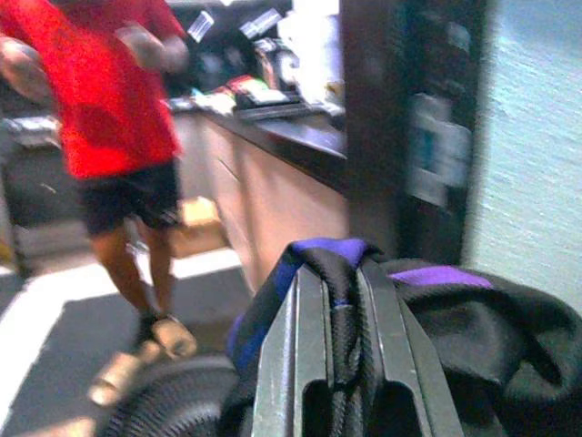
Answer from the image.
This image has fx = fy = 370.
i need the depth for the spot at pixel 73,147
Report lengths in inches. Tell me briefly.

The z-distance from the camera to the spot at pixel 73,147 is 40.4 inches.

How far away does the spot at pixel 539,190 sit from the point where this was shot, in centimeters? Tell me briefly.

From the lens, the spot at pixel 539,190 is about 21.8 centimeters away.

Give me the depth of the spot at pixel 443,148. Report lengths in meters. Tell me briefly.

The spot at pixel 443,148 sits 0.224 meters from the camera.

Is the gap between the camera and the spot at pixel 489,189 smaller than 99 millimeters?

no

